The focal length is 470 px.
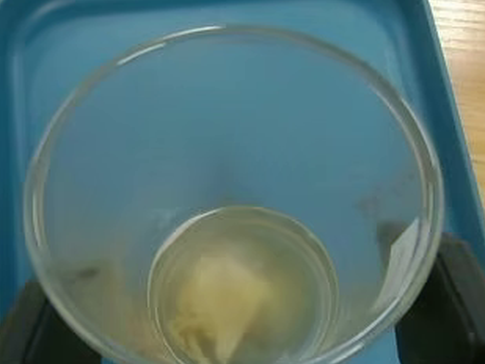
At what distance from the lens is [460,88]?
20.4cm

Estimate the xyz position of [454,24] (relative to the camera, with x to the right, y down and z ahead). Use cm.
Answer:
(8.9, -6.5, 21.7)

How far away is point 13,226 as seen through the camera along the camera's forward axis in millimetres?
166

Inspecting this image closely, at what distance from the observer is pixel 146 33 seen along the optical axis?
8.01 inches

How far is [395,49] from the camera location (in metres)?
0.206

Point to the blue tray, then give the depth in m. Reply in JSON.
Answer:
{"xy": [40, 22], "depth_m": 0.200}

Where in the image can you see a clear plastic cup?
(234, 211)

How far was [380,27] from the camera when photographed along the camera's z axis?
0.210 m

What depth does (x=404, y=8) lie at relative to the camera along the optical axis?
0.208 meters

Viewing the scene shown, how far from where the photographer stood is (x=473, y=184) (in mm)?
173

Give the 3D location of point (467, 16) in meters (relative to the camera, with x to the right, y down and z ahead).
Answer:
(0.095, -0.068, 0.219)

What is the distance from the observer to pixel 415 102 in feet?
0.644

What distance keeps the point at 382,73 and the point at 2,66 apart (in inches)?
5.78
